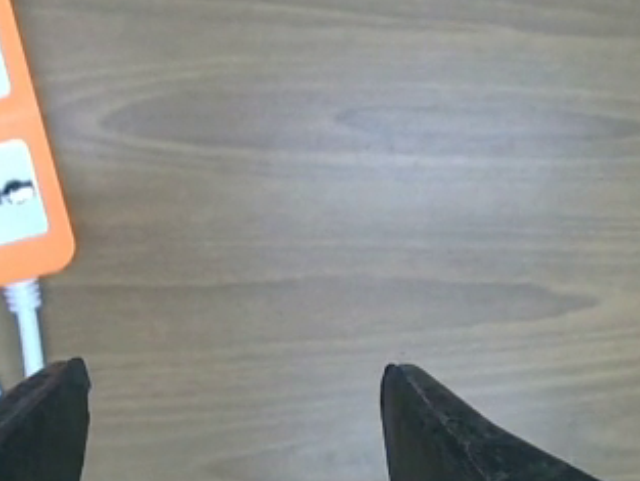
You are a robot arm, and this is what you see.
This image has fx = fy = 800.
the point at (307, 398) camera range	34.1 cm
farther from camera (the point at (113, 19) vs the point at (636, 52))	the point at (636, 52)
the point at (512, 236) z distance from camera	36.4 cm
